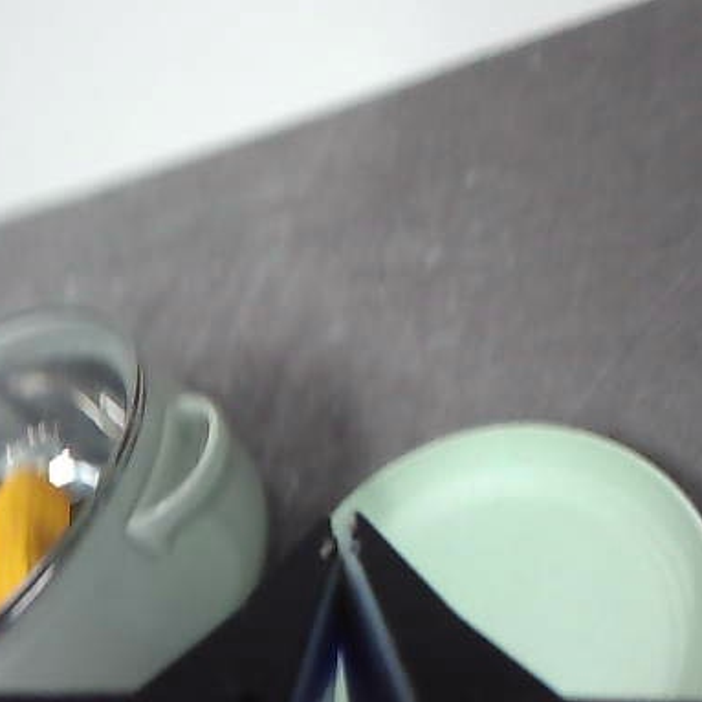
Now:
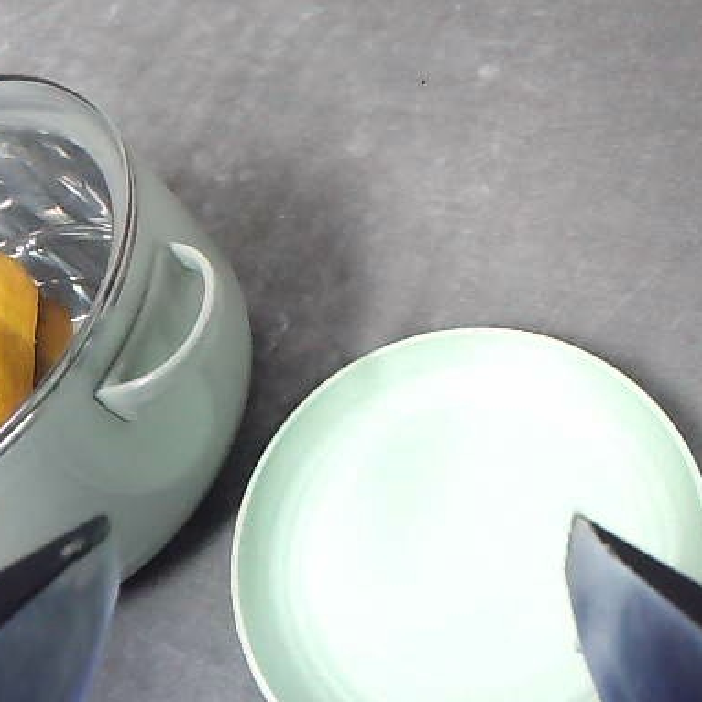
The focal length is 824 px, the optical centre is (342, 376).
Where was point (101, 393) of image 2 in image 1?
[129, 526]
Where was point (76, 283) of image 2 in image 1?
hidden
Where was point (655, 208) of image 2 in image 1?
[596, 315]
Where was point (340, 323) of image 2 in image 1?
[344, 469]
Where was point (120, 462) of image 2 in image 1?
[153, 599]
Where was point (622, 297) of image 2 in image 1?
[587, 389]
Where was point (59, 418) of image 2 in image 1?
[93, 551]
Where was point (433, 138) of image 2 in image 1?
[399, 312]
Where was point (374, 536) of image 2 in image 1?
hidden
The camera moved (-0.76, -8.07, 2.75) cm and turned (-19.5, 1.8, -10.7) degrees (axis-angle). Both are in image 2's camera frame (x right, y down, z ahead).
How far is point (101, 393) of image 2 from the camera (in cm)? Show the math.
In image 1: (129, 526)
Lens distortion: small
Without the rotation = (129, 526) rotated by (19.5, -1.8, 10.7) degrees = (102, 199)
Shift in y = 199 - 393 = -194 px
Pixels from centre = 199 - 376 = -177 px
Depth = (focal length * move down - pixels from centre * move ahead) / shift = (824 * (-8.07) - (-177) * 2.75) / (-194) = (-6649.68 - (-486.75)) / (-194) = -6162.93 / (-194) = 31.8 cm
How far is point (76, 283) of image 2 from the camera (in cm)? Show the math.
In image 1: hidden, so can't triangulate
Estimated depth ~ 48.0 cm
